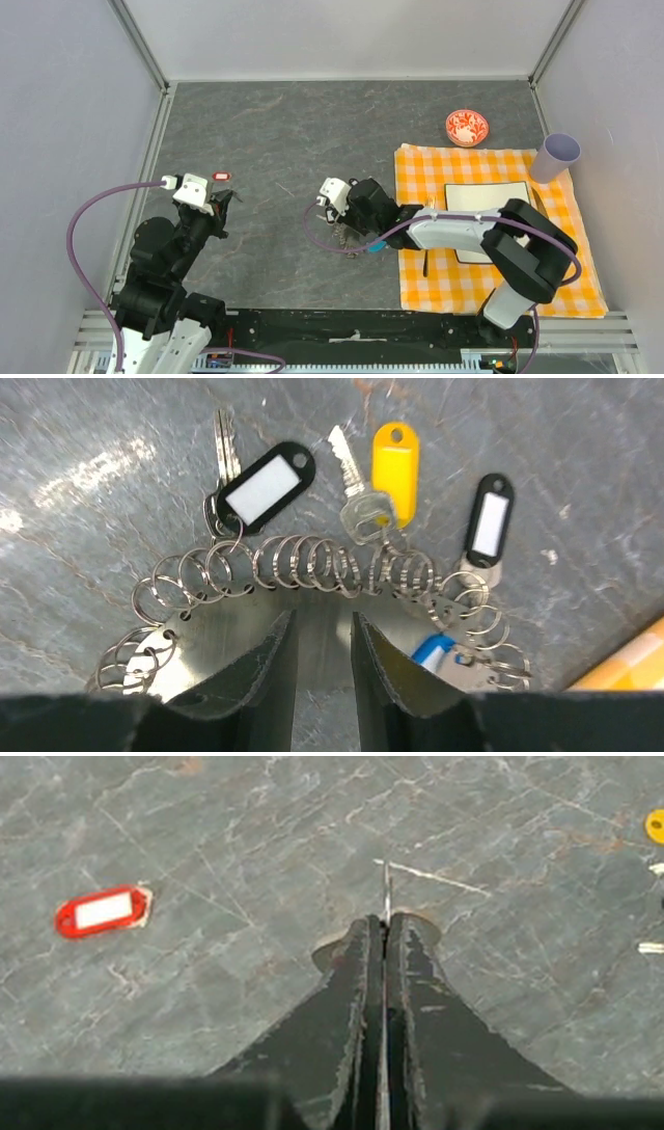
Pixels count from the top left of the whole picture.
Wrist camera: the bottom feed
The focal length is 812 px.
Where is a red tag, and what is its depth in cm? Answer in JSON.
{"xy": [108, 913], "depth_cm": 43.6}
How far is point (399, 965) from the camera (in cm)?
11.7
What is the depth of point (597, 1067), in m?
0.386
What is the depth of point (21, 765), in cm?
50.1
